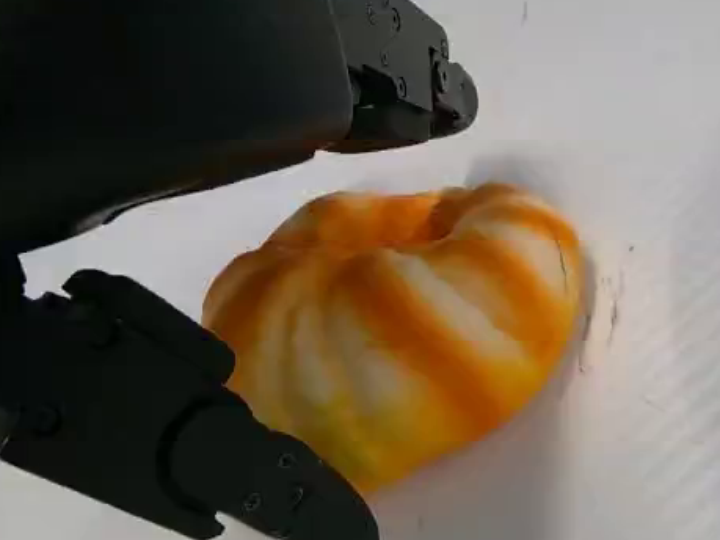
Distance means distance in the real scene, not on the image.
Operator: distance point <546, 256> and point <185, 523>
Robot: Around 9.6 cm, point to point.
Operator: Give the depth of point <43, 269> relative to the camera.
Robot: 40.3 cm from the camera.
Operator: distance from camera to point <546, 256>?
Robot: Close to 14.3 cm.
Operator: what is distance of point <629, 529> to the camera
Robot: It's roughly 12.2 cm from the lens.
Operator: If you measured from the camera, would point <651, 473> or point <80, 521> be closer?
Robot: Point <651, 473>, it seems.
